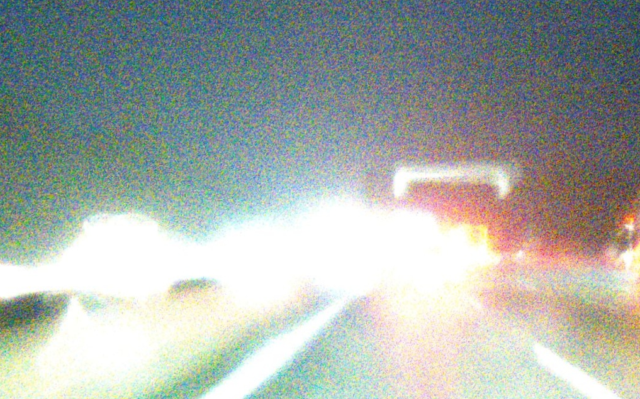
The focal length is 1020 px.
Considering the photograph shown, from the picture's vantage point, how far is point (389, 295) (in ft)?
101

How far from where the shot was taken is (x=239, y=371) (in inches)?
466

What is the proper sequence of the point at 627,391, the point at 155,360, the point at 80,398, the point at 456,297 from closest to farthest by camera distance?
the point at 80,398
the point at 627,391
the point at 155,360
the point at 456,297

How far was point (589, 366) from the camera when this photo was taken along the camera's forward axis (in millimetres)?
11775

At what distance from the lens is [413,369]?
1227 centimetres

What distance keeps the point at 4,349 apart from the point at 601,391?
6176 millimetres

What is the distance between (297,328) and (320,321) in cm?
184

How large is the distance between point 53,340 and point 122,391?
1.37m

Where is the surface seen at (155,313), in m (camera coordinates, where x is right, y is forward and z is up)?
(-1.91, 12.07, -1.28)

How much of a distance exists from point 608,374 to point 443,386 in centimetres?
211

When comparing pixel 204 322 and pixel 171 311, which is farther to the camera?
pixel 204 322

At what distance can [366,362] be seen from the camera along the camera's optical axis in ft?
42.6

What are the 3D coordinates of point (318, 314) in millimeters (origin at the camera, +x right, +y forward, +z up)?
(-35, 21644, -2337)

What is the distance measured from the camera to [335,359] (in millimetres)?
13322

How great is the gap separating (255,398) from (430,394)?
70.1 inches

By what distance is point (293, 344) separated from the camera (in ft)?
50.6

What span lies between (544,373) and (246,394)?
3.66 m

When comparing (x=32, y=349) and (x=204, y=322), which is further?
(x=204, y=322)

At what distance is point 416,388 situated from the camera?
35.5 ft

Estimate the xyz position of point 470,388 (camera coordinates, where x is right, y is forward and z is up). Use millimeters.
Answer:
(1602, 10721, -1933)

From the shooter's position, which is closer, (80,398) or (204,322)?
(80,398)

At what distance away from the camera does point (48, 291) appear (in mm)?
14472

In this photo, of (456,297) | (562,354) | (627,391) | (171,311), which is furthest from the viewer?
(456,297)
